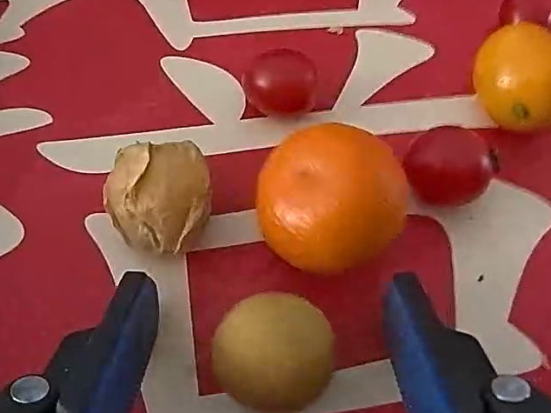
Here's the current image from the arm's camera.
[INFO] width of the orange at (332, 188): 3.4 cm
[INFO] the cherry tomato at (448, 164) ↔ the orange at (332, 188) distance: 3.9 cm
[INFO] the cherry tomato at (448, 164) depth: 13.2 cm
